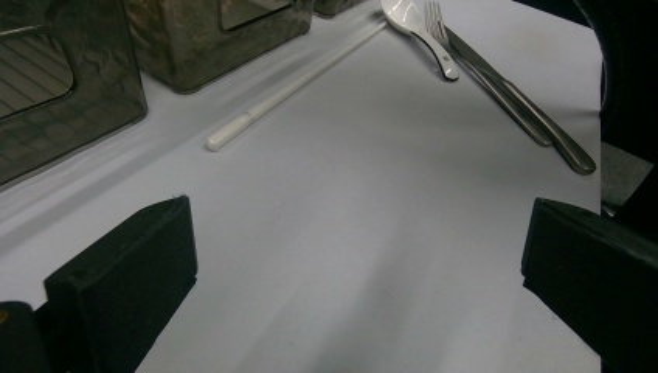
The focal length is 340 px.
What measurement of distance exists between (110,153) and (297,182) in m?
0.100

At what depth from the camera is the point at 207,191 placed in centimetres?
17.1

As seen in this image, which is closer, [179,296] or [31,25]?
[179,296]

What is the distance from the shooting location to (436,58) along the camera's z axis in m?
0.298

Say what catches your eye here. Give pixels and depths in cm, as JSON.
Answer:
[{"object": "table", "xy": [373, 193], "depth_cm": 19.0}]

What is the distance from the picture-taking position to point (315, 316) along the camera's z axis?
139mm

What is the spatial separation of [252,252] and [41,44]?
0.218 metres

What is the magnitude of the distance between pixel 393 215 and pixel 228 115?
0.119 meters

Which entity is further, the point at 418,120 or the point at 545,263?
the point at 418,120

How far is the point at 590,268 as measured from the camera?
6.6 cm

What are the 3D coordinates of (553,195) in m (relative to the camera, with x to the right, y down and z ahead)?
(0.146, 0.006, 0.216)

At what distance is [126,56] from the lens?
0.563 feet

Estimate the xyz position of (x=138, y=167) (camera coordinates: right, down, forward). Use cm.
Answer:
(-9.9, -1.0, 17.5)

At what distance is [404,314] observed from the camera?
0.481 feet

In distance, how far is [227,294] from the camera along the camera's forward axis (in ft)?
0.457

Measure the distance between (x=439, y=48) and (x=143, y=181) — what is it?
0.885 ft

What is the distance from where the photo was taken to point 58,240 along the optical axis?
142mm

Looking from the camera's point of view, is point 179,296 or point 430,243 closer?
point 179,296
